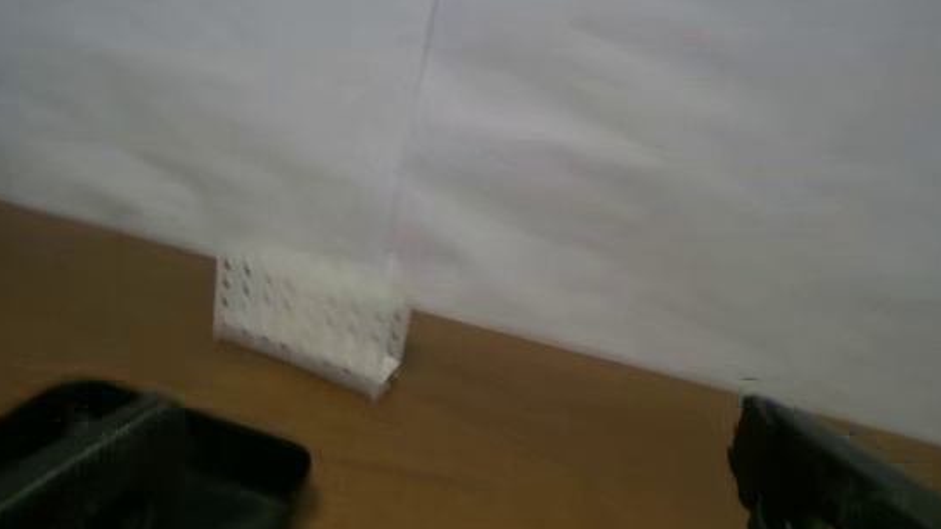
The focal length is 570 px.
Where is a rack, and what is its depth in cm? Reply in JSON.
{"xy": [310, 318], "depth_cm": 50.2}
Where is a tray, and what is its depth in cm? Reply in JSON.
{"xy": [237, 448], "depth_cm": 36.8}
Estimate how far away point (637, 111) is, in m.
0.583
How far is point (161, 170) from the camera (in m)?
0.693
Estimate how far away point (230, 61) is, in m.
0.636
